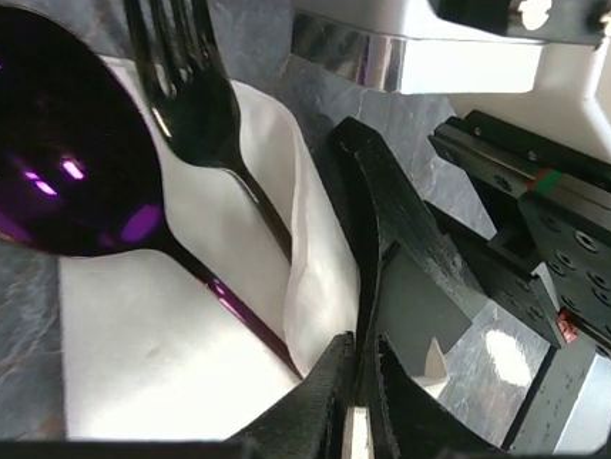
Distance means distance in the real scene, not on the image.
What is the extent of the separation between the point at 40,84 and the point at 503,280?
142mm

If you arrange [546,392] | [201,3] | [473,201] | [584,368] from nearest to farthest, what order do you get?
[201,3] < [473,201] < [546,392] < [584,368]

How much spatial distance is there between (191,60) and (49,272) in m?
0.059

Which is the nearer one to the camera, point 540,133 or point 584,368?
point 540,133

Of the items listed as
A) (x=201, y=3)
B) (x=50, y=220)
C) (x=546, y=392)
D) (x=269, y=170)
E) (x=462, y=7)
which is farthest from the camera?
(x=546, y=392)

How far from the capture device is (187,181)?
147 mm

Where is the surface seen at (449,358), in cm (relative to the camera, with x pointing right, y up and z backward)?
(7.6, -6.8, -28.6)

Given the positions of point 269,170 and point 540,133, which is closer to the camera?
point 540,133

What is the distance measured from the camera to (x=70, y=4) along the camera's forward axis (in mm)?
121

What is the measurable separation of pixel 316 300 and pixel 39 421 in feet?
0.265

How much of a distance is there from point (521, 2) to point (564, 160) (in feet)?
0.154

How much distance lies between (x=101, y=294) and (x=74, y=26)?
5.9 cm

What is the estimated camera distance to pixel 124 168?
0.424ft

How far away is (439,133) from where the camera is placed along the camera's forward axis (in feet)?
0.519

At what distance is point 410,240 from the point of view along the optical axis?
7.24 inches

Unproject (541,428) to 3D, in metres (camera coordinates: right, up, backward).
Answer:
(0.201, -0.169, -0.446)

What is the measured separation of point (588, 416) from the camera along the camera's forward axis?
0.566 m

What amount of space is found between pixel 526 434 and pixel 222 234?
1.206ft

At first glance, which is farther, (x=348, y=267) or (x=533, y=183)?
(x=348, y=267)

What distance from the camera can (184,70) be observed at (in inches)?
5.49

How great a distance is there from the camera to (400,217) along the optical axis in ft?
0.588

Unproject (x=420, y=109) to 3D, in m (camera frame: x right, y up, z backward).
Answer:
(0.045, 0.047, -0.219)

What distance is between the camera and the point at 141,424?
0.498 feet
